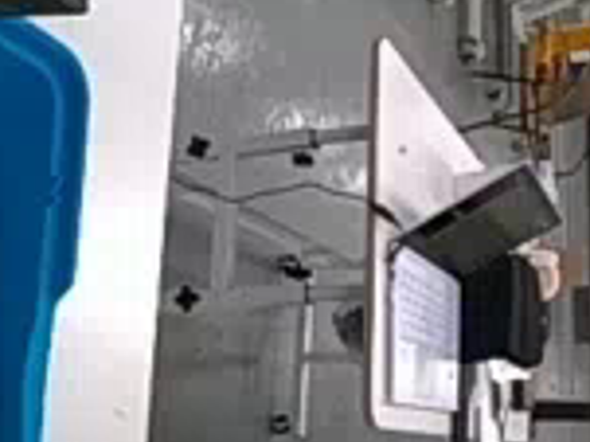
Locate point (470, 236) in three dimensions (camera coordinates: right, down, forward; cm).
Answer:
(28.8, 2.6, 135.7)

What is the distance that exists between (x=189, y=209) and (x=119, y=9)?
4.874 ft

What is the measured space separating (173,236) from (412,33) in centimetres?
219.1

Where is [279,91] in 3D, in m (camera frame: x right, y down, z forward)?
(-0.039, -0.394, 2.632)

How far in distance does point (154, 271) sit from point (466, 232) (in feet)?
2.642

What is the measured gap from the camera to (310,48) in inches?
111.92

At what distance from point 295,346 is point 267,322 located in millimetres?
182

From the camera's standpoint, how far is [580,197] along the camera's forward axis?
8.535 meters

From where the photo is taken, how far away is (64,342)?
1.766ft

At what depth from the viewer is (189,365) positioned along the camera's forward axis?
204.8cm

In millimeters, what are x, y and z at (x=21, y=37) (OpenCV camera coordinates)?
(-125, -85, 410)

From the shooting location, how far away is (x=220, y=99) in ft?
7.613

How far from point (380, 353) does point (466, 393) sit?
0.476m

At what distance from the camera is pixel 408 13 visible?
12.519 feet

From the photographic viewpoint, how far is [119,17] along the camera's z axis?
606 millimetres

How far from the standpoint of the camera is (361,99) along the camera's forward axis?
127.86 inches

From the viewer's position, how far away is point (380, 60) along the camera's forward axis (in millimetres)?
1312
